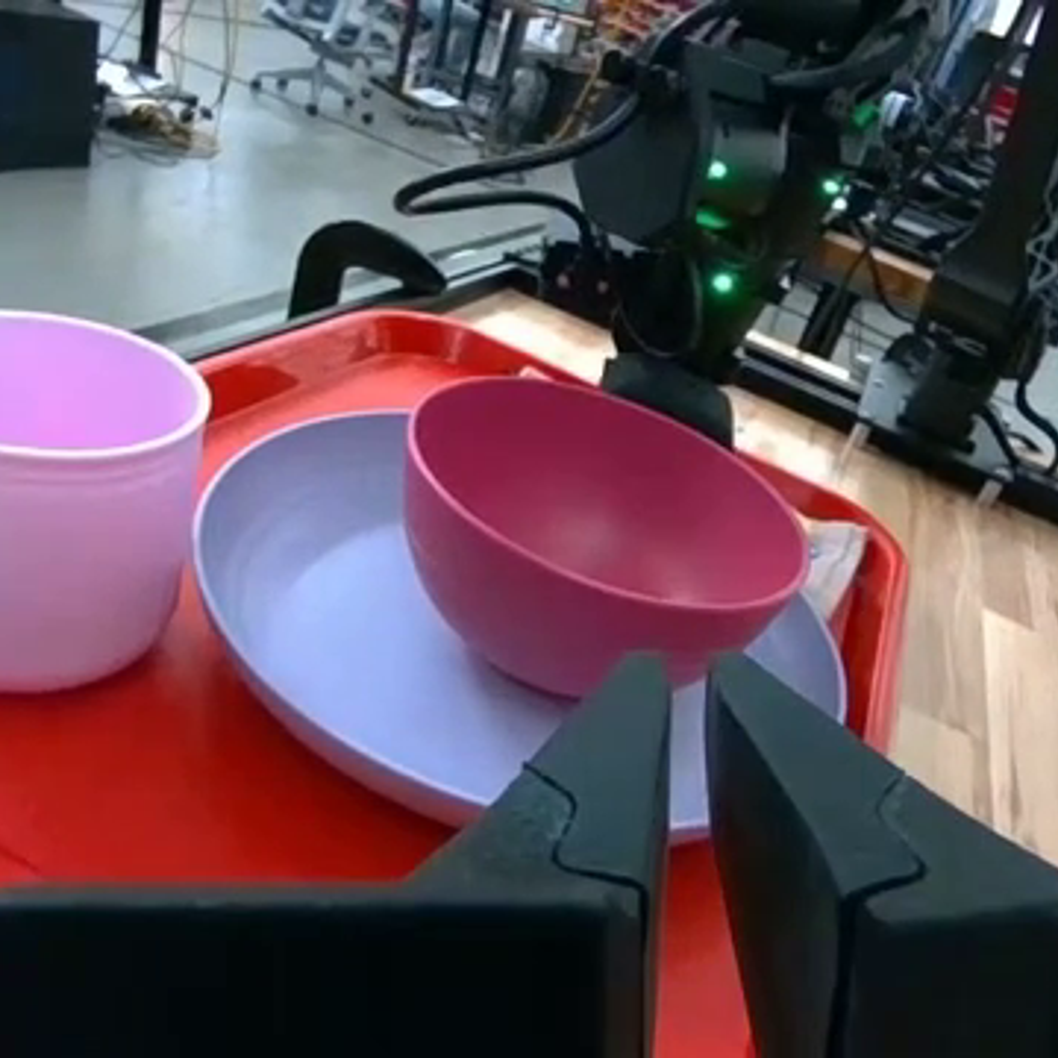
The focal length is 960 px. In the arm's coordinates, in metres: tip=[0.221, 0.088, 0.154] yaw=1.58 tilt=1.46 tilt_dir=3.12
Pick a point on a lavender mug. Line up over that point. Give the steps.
Lavender mug: at (30, 412)
Going straight down, the gripper lands: below the picture
Error right in the picture ≈ -0.178 m
Error up in the picture ≈ 0.198 m
Picture right, in the arm's axes = (cos(yaw), sin(yaw)) = (cos(1.58), sin(1.58)) = (-0.009, 1.000)
Picture up, in the arm's axes = (-sin(yaw), cos(yaw)) = (-1.000, -0.009)
Move = error right * picture right + error up * picture up = -0.178 * (-0.009, 1.000) + 0.198 * (-1.000, -0.009) = (-0.196, -0.180) m
Goal = tip + move = (0.221, 0.088) + (-0.196, -0.180) = (0.025, -0.092) m
Length of the move = sqrt((-0.196)^2 + (-0.180)^2) = 0.266 m
Lined up already (within 0.02 m)? 0.266 >= 0.02, so no
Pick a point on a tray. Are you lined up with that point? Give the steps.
Tray: at (136, 780)
Going straight down, the gripper lands: below the picture
Error right in the picture ≈ -0.109 m
Error up in the picture ≈ 0.126 m
Picture right, in the arm's axes = (cos(yaw), sin(yaw)) = (cos(1.58), sin(1.58)) = (-0.009, 1.000)
Picture up, in the arm's axes = (-sin(yaw), cos(yaw)) = (-1.000, -0.009)
Move = error right * picture right + error up * picture up = -0.109 * (-0.009, 1.000) + 0.126 * (-1.000, -0.009) = (-0.125, -0.110) m
Goal = tip + move = (0.221, 0.088) + (-0.125, -0.110) = (0.096, -0.022) m
Length of the move = sqrt((-0.125)^2 + (-0.110)^2) = 0.167 m
Lined up (within 0.02 m)? 0.167 >= 0.02, so no
